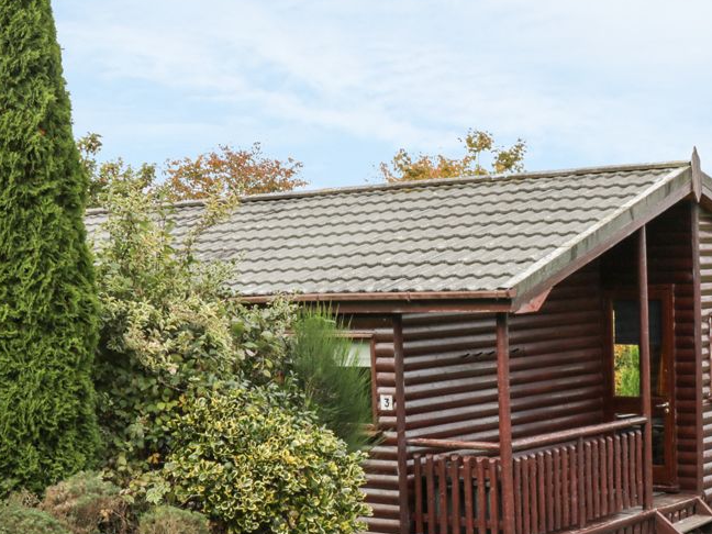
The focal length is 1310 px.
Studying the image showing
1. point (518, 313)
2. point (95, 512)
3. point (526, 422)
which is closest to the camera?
point (95, 512)

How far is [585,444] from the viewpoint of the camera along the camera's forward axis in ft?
44.8

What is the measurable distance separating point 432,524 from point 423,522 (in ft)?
0.43

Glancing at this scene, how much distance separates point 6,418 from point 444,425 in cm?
472

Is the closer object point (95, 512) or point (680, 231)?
point (95, 512)

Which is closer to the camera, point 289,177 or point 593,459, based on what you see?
point 593,459

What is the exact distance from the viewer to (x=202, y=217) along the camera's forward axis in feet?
48.1

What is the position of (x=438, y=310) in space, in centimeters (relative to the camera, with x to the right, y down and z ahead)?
(80, 42, 1261)

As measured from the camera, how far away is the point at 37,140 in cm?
1184

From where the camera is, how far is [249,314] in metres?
12.8

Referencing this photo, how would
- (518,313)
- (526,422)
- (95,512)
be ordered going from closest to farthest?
(95,512)
(518,313)
(526,422)

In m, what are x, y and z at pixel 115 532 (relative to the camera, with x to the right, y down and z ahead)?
(-1.97, 2.18, 10.65)

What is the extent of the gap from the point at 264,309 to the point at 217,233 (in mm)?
3812

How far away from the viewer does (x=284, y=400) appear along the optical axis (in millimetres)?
12214

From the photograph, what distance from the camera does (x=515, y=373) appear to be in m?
14.9

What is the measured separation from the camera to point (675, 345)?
16.5m

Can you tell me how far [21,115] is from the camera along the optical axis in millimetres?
11886

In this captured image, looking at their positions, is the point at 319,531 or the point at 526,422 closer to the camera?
the point at 319,531

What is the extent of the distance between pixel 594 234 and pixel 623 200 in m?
1.07

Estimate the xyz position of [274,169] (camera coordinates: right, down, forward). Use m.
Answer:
(-2.72, -3.21, 44.11)

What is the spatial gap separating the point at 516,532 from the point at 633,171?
4860 millimetres

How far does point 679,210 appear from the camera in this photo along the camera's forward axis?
16.3 metres

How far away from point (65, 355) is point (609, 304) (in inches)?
306
